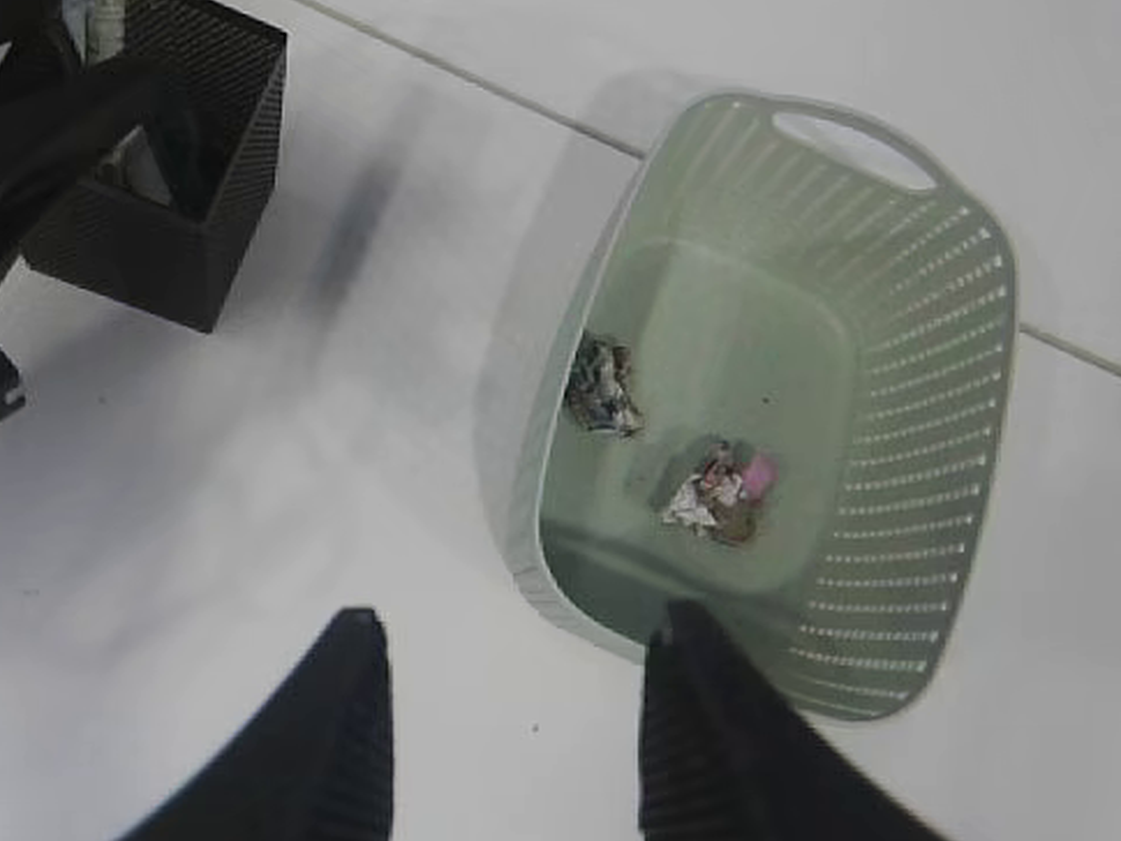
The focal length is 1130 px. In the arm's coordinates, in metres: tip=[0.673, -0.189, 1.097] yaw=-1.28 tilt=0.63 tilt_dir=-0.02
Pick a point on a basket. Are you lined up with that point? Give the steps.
Basket: pixel (810, 310)
Spot straight below the gripper: (311, 609)
Error right in the image ≈ 0.212 m
Error up in the image ≈ 0.126 m
Image right, in the arm's axes = (cos(yaw), sin(yaw)) = (cos(-1.28), sin(-1.28)) = (0.287, -0.958)
Image up, in the arm's axes = (-sin(yaw), cos(yaw)) = (0.958, 0.287)
Move = error right × image right + error up × image up = 0.212 × (0.287, -0.958) + 0.126 × (0.958, 0.287) = (0.182, -0.167) m
Goal = tip + move = (0.673, -0.189) + (0.182, -0.167) = (0.855, -0.356) m
Distance to move = √(0.182² + (-0.167)²) = 0.247 m
Lined up (within 0.02 m)? 0.247 ≥ 0.02, so no
